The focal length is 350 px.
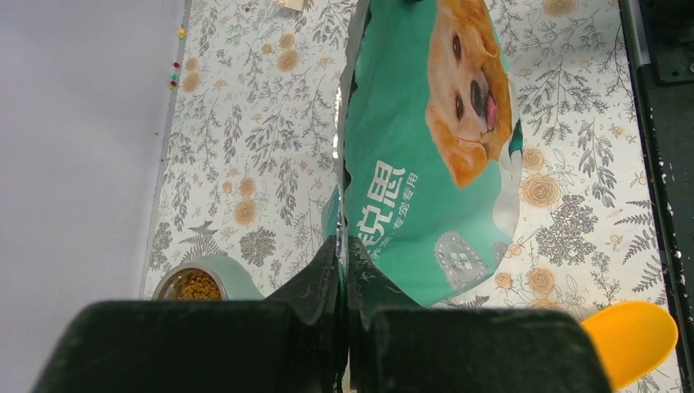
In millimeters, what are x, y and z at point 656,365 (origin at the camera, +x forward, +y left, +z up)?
(308, -272, -146)

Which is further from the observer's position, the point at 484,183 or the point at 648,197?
the point at 648,197

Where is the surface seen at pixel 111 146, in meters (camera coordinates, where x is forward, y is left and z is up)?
(0.565, 0.384, 0.086)

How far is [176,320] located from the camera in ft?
0.109

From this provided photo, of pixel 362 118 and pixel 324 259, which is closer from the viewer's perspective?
pixel 324 259

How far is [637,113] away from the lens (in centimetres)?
41.3

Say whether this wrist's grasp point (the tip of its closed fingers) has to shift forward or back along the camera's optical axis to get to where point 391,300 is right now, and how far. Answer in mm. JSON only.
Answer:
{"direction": "back", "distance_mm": 67}

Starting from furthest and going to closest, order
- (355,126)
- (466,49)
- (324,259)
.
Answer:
(466,49) > (355,126) > (324,259)

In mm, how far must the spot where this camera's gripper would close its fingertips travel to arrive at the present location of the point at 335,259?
35

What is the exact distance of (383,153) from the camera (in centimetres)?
15.7

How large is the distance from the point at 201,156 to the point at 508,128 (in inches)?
20.05

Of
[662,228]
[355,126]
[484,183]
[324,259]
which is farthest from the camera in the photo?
[662,228]

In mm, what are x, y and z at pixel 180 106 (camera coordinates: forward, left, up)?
(650, 313, 175)

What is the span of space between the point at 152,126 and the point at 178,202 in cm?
16.4

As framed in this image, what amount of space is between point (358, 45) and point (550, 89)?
1.345ft

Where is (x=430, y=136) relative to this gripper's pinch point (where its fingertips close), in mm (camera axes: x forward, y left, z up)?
(27, -43, 51)

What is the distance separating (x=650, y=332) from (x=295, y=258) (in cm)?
40.0

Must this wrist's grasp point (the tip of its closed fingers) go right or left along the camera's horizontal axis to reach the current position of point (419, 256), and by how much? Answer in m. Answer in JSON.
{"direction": "right", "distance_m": 0.042}

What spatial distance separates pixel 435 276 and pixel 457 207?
44 mm

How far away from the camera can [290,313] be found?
4.0 cm

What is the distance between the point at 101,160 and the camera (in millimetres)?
548

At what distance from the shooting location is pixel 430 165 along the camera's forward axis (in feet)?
0.593

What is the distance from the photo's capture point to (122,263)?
1.879 ft

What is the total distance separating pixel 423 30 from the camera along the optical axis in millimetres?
167

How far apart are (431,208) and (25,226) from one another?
20.78 inches

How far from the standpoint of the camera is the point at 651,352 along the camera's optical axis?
1.027 feet

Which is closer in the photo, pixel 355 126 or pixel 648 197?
pixel 355 126
